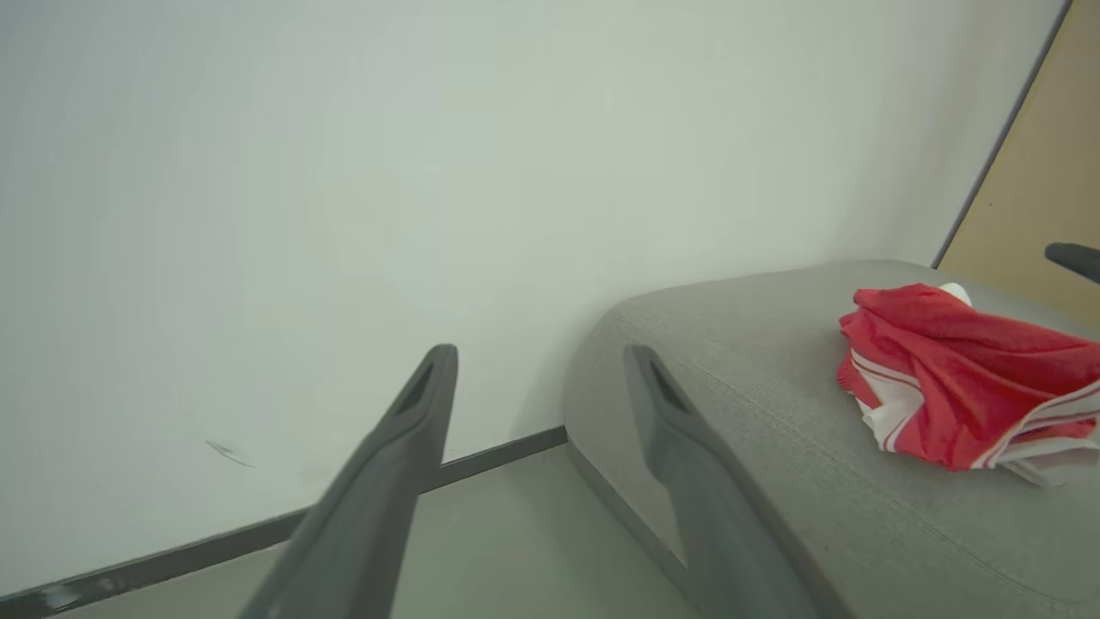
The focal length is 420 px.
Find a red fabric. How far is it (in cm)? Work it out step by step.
Position in the image: (991, 364)
Endpoints: (931, 461), (982, 313)
Size in the image = sqrt((982 - 931)^2 + (461 - 313)^2) = 157 px
Physical size ≈ 13.0 cm
Distance from the camera = focal length * physical size / size in the image = 420 * 13.0 / 157 = 34.8 cm
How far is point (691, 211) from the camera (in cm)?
69.2
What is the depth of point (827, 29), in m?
0.64
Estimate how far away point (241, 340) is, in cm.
42.3
